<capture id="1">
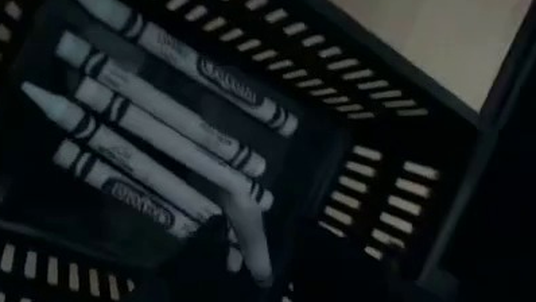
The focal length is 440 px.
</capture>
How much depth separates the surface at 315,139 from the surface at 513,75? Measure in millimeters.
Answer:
Something like 57 millimeters.
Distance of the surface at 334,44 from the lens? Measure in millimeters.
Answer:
124 millimeters, roughly.
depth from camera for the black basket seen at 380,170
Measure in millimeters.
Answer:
Roughly 171 millimeters from the viewpoint.
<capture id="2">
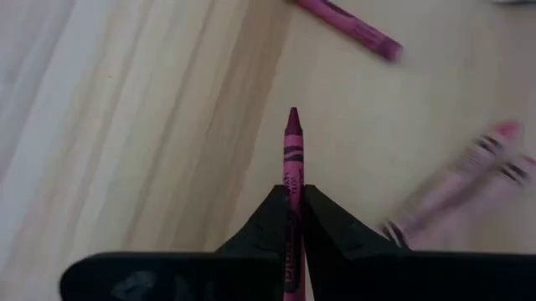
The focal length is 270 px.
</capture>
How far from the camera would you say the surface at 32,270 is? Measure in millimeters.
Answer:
Estimated at 144 millimeters.
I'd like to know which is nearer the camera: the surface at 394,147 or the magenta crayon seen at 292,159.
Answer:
the magenta crayon seen at 292,159
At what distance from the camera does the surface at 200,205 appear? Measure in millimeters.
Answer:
About 139 millimeters from the camera.
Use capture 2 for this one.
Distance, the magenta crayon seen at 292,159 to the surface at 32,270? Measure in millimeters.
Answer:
154 millimeters
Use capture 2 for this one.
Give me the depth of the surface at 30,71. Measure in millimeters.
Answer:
Depth: 168 millimeters.
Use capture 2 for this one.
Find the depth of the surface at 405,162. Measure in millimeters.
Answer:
The surface at 405,162 sits about 130 millimeters away.
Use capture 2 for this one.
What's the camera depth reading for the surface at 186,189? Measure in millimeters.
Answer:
The camera is 142 millimeters from the surface at 186,189.
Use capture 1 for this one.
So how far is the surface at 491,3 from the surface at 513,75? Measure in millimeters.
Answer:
Straight line: 39 millimeters.
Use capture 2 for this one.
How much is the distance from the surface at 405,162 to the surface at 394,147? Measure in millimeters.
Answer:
Close to 9 millimeters.
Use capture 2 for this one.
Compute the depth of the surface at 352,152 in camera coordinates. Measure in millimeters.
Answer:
About 134 millimeters.
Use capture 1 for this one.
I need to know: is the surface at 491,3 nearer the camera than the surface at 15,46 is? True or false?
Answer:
False
